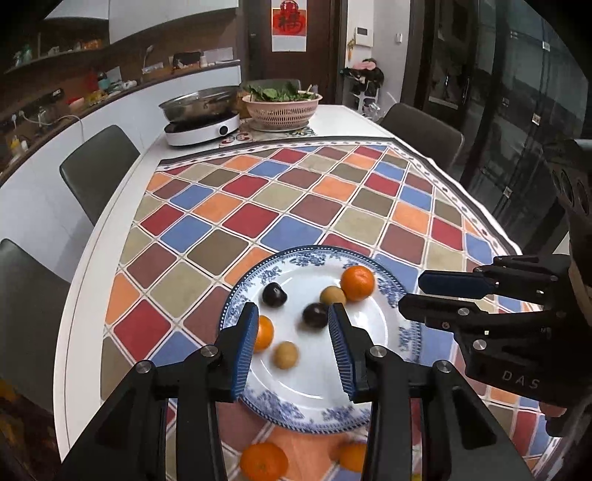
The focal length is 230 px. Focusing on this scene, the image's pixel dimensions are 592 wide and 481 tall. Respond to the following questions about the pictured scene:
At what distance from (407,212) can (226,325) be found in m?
0.342

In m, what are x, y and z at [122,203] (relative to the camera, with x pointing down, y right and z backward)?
(-0.107, -0.382, -0.396)

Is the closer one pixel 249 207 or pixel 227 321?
pixel 227 321

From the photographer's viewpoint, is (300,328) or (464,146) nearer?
(300,328)

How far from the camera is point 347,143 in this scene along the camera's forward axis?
571mm

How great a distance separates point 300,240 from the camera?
12.53 inches

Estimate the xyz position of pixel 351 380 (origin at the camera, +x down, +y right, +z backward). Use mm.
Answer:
(46, 21, -70)

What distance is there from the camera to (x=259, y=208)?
0.367 meters

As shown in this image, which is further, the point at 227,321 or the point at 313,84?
the point at 313,84

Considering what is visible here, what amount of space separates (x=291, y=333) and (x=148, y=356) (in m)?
0.167

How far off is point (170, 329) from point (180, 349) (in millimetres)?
29

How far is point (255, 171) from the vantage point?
0.450 m

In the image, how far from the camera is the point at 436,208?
38.3 cm

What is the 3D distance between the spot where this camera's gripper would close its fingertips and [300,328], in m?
0.109

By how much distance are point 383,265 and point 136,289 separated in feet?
1.114

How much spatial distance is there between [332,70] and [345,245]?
2.248 metres

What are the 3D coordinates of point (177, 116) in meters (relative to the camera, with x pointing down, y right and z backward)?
(-0.391, -0.337, -0.513)

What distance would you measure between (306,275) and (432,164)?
52.0cm

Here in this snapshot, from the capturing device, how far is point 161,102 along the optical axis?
1238 millimetres

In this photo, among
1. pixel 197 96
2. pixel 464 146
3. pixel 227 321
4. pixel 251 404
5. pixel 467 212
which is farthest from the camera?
pixel 464 146

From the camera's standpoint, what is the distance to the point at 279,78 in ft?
5.601

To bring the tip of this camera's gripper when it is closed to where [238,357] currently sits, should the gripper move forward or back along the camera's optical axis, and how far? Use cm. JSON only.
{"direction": "back", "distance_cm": 5.0}

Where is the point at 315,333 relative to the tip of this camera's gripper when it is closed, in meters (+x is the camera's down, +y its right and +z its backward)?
(0.051, 0.023, -0.095)

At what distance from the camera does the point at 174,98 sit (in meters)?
0.573

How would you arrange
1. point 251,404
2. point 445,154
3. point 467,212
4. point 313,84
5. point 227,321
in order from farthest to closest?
1. point 313,84
2. point 445,154
3. point 467,212
4. point 227,321
5. point 251,404

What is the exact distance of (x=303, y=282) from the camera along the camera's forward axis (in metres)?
0.266

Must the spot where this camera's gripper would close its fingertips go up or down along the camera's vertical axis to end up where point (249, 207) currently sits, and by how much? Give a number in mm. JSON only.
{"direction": "up", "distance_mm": 107}
